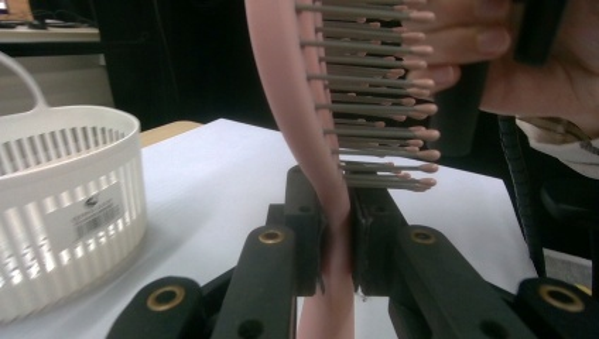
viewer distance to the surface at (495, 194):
40.9 cm
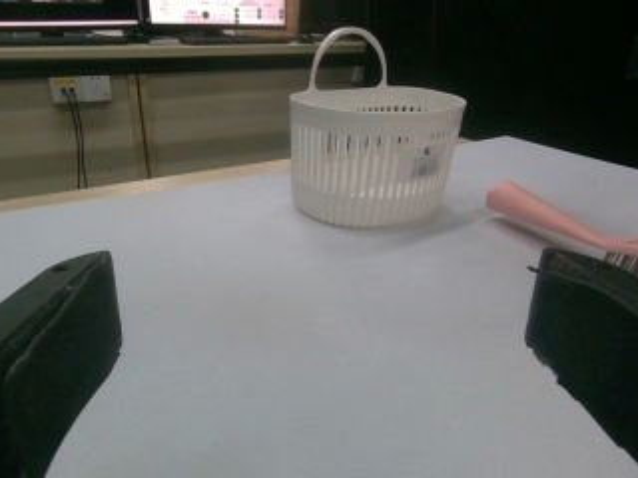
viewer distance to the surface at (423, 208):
38.9 cm
